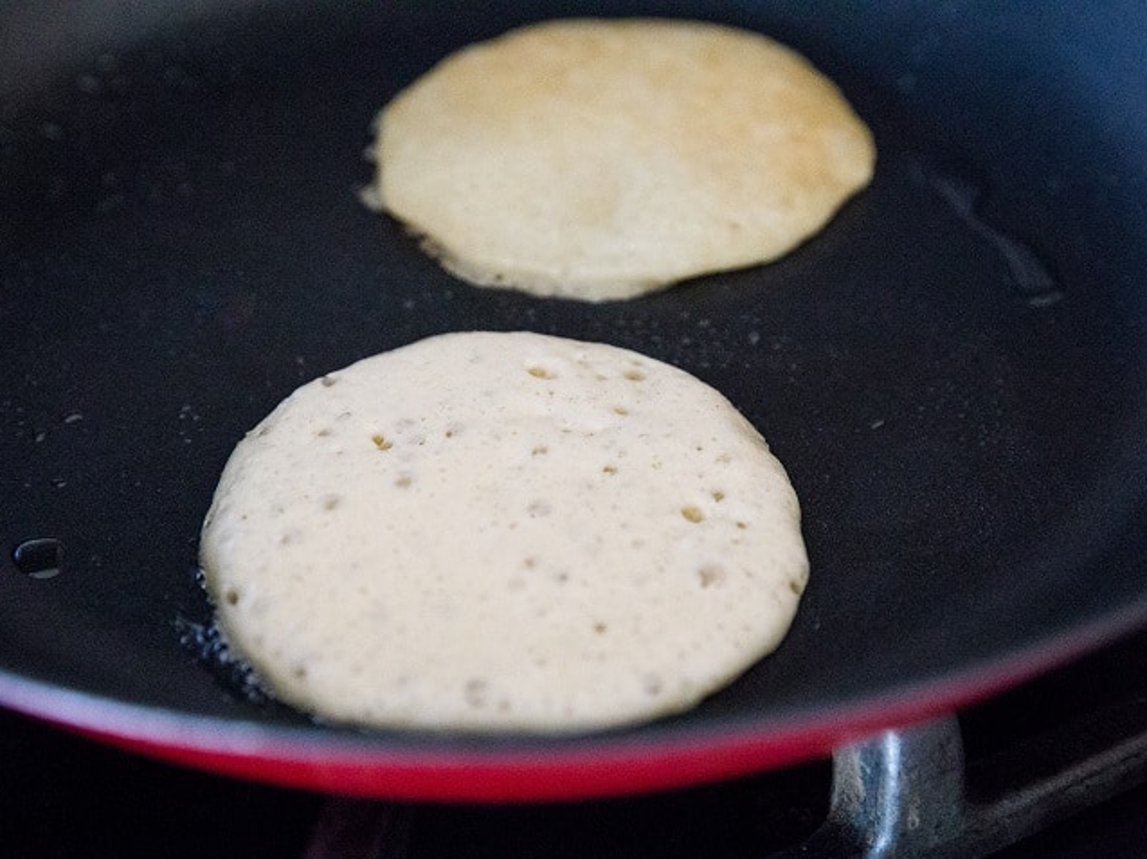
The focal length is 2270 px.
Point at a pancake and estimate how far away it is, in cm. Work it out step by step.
Pixel: (503, 539)
Edge pixels: (200, 544), (800, 539)
Size in the image = sqrt((800 - 200)^2 + (544 - 539)^2) = 600 px
Physical size: about 10.3 cm
Depth = focal length * physical size / size in the image = 2270 * 10.3 / 600 = 39.0 cm
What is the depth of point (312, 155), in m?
0.492
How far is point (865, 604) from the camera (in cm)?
39.3
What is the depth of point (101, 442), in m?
0.423
